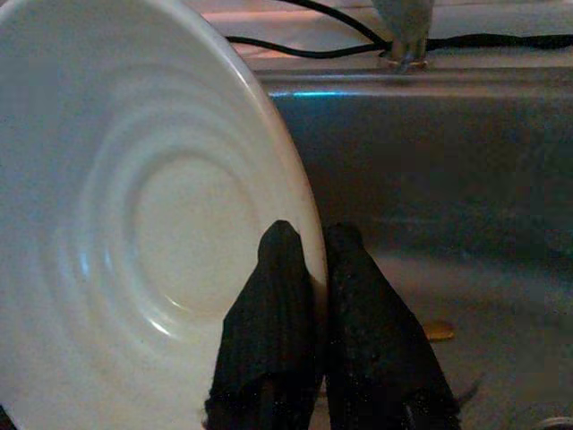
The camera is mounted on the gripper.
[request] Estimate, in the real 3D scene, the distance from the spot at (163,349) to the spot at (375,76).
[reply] Just about 249 millimeters.
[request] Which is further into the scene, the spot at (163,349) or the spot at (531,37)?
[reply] The more distant is the spot at (531,37).
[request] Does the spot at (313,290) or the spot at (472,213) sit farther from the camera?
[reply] The spot at (472,213).
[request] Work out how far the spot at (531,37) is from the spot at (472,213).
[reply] It's about 162 millimeters.
